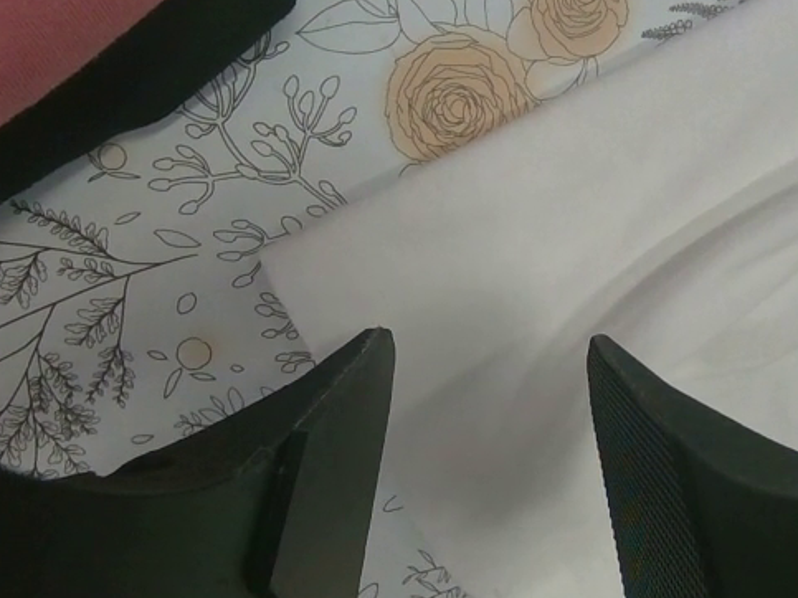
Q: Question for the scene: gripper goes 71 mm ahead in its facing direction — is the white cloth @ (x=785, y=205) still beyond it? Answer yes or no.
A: No
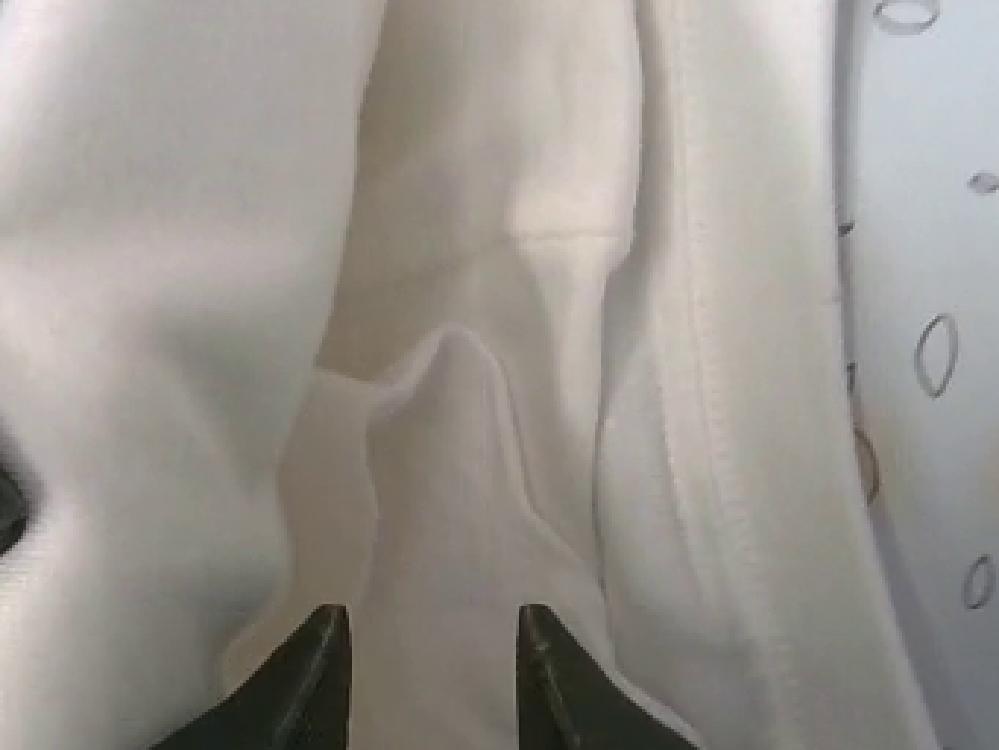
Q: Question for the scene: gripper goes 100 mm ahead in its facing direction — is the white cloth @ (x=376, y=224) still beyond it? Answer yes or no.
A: No
